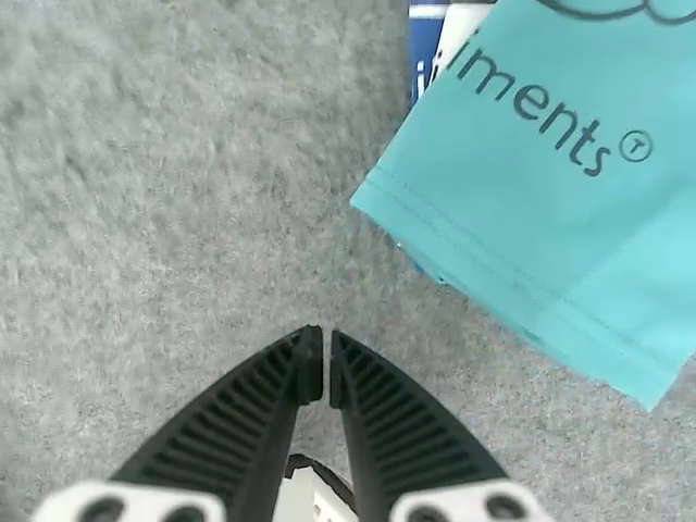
The distance separating point (37, 134) and the teal printed shirt at (555, 185) is roughly 0.229 m.
Of the teal printed shirt at (555, 185) and point (392, 384), the lower depth value goes to point (392, 384).
As far as I can tell, point (37, 134) is 0.229 m from the camera.
